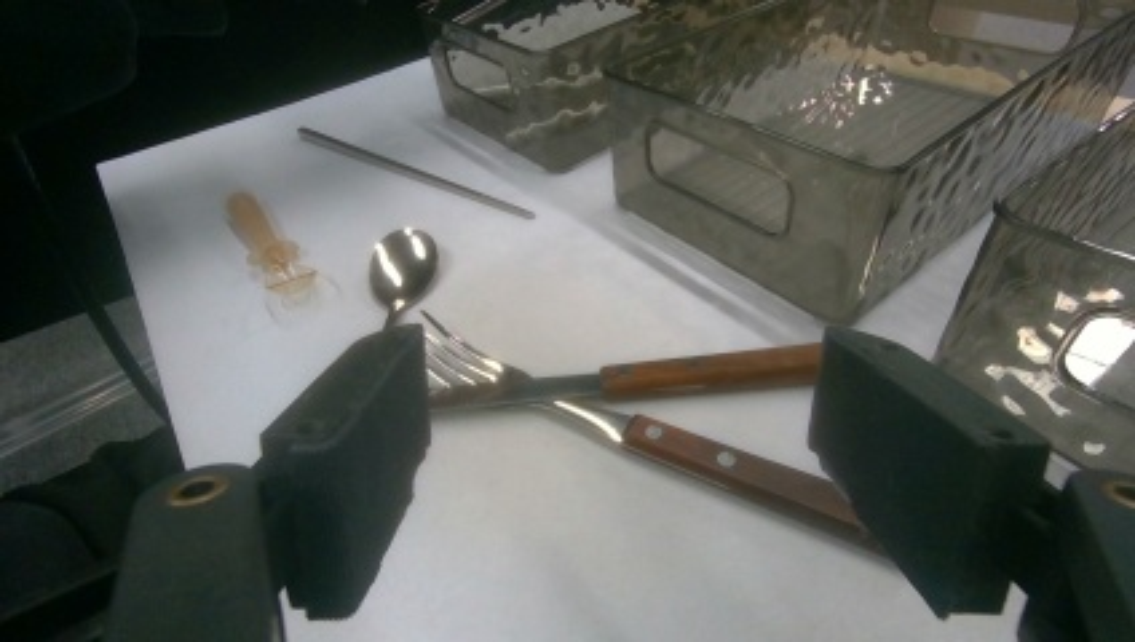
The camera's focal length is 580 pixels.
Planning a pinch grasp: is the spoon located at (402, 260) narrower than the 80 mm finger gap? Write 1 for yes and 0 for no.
1
